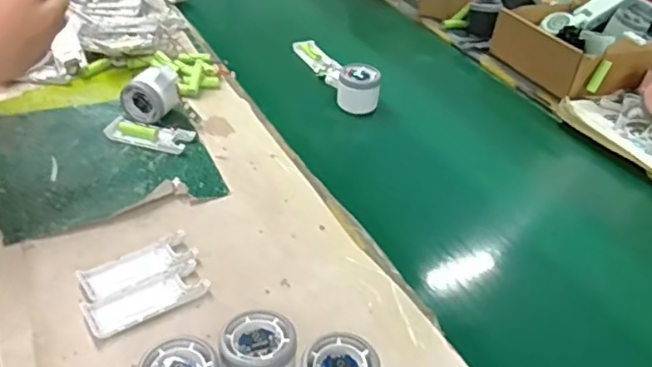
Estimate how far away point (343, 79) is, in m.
0.897
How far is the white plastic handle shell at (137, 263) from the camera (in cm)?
56.9
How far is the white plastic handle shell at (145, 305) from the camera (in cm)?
53.9
